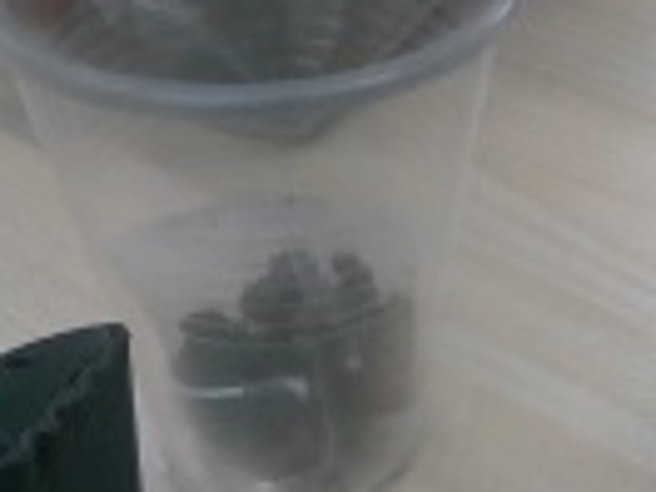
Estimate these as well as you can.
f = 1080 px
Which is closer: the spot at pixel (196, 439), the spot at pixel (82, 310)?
The spot at pixel (196, 439).

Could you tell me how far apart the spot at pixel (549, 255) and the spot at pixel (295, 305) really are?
Around 3.6 in.

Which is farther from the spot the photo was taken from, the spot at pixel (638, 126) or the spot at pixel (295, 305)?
The spot at pixel (638, 126).

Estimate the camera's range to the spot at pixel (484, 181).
Around 9.9 in.

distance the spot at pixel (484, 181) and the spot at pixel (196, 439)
Around 4.2 in.

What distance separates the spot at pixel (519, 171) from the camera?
Around 10.0 in.

